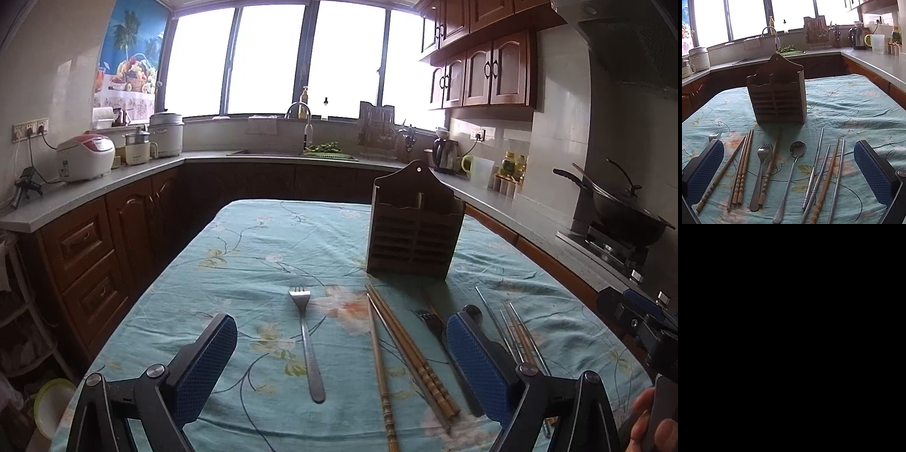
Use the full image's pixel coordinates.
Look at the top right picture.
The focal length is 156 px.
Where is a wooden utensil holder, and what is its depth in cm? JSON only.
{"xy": [777, 94], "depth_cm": 39.3}
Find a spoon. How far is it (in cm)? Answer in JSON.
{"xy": [791, 173], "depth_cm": 25.1}
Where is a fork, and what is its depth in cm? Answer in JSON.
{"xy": [761, 165], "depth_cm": 27.3}
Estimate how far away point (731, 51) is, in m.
2.035
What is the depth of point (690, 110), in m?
1.224
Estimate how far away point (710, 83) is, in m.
1.582
